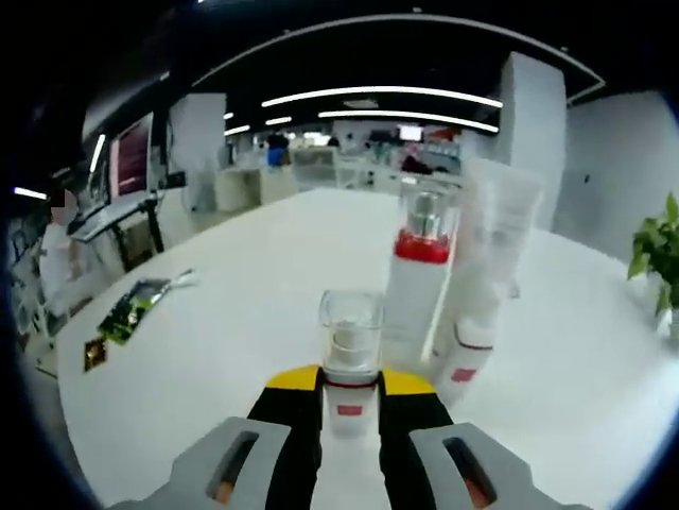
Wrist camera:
lens-to-red collar at pixel (422, 249) distance (mm): 135
3D dist the spot at (244, 222) to the red collar at pixel (422, 249) (mm): 574
depth of the small white tube at pixel (458, 361) (mm): 128
nearer to lens (the spot at (359, 419) / the spot at (181, 398)): spot at (359, 419)
range delta the spot at (314, 193) minus the tall frosted tube at pixel (490, 249) (mm): 794
the spot at (330, 251) camera range (mm): 422
